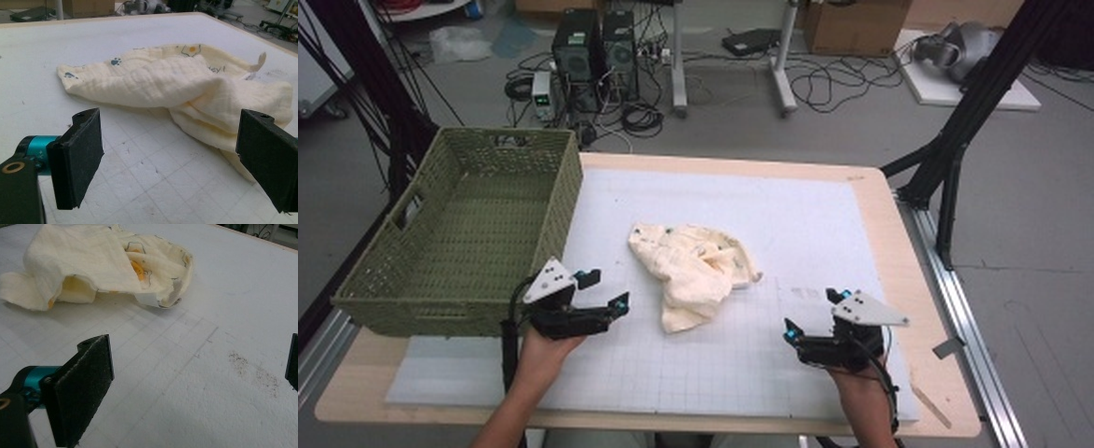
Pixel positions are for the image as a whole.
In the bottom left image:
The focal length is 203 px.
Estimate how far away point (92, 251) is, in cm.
22.7
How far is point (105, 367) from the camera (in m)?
0.09
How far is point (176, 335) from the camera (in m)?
0.20
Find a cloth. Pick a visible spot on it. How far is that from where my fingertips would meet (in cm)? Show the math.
Where the fingertips would meet: pixel (193, 347), depth ≈ 11.2 cm
Cloth: pixel (96, 263), depth ≈ 22.2 cm
Ahead = object depth − fingertip depth = 22.2 − 11.2 = 11.0 cm
Right of the fingertips ≈ -9.8 cm
Down from the fingertips ≈ -8.6 cm
Straight-line distance = √(ahead² + right² + down²) = √(11.0² + (-9.8)² + (-8.6)²) = 17.1 cm
